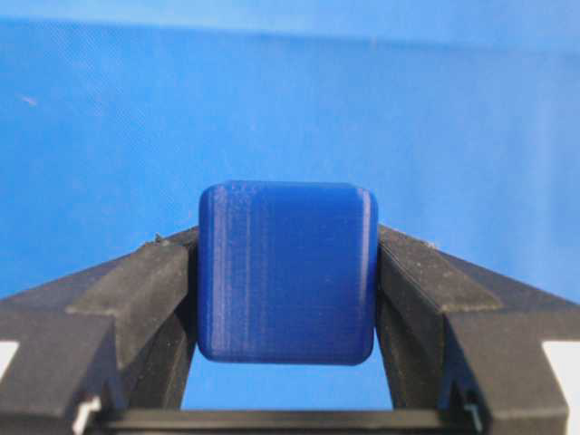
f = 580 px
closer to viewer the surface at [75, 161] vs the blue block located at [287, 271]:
The blue block located at [287, 271].
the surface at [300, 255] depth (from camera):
0.126 metres.
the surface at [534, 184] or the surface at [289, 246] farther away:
The surface at [534, 184].
